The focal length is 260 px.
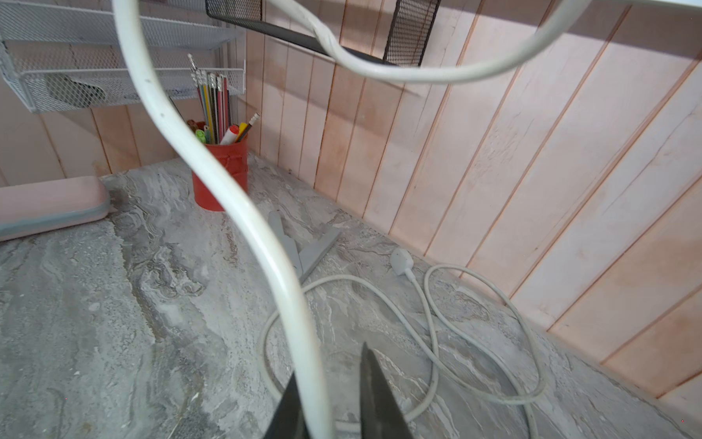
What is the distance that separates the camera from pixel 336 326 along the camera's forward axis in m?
0.34

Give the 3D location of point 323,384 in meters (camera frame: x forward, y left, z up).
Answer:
(0.065, 0.007, -0.038)

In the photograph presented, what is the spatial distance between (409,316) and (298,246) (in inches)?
7.68

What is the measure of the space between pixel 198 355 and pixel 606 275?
52.0cm

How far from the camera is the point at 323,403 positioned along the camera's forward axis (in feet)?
0.21

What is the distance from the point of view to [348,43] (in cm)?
45.0

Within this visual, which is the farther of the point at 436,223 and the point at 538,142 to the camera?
the point at 436,223

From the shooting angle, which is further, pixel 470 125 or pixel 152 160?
pixel 152 160

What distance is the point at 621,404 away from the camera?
13.56 inches

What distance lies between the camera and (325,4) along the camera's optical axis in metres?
0.45

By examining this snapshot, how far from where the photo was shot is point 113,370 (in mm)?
245

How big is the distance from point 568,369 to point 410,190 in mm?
319

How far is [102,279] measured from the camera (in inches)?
12.20

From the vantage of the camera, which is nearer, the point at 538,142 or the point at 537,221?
the point at 538,142

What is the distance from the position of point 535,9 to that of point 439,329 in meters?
0.39

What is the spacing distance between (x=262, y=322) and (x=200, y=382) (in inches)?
3.20

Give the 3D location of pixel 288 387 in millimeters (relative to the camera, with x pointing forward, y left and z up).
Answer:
(69, 17, -41)

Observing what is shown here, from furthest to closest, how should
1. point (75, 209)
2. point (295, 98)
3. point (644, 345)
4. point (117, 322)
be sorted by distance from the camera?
point (295, 98), point (644, 345), point (75, 209), point (117, 322)

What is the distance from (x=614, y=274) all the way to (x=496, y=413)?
239 millimetres

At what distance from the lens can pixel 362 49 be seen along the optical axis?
1.447ft

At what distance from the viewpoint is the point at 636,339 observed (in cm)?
37.6

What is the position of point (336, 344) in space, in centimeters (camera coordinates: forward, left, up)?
(31.8, 1.8, -13.9)

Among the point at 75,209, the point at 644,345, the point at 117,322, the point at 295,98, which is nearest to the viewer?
the point at 117,322
